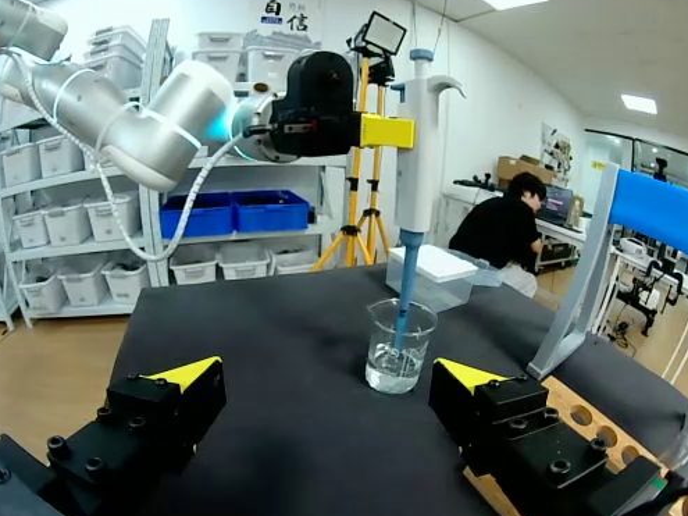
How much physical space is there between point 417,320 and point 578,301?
0.676 ft

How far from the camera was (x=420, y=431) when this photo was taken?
228 millimetres

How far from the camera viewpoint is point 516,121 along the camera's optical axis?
9.472ft

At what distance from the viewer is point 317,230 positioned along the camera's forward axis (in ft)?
5.882

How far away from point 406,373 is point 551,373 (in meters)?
0.216

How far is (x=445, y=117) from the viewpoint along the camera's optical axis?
2479mm

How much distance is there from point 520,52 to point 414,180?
154.53 inches

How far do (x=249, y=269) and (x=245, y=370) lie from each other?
1465 millimetres

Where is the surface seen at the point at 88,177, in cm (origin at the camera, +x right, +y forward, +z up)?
(-139.0, 110.2, 44.8)

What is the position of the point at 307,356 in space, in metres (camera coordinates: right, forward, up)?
(-0.041, 0.326, -0.115)

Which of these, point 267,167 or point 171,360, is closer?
point 171,360

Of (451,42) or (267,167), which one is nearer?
(267,167)

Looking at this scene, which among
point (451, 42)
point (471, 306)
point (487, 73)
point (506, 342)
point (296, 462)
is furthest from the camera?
point (487, 73)

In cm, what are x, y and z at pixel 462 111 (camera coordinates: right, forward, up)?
(120.8, 253.4, 146.8)

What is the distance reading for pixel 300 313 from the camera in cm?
41.7

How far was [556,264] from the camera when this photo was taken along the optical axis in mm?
3081

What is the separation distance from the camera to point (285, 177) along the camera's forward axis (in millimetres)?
2111

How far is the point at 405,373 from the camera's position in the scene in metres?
0.264

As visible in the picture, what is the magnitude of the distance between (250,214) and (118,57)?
1.253 m

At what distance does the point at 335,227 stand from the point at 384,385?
1.608 m

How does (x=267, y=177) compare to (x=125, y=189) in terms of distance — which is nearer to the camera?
(x=125, y=189)

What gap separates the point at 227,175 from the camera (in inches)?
76.06

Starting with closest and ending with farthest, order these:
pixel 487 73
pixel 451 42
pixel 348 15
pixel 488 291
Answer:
pixel 488 291 < pixel 348 15 < pixel 451 42 < pixel 487 73
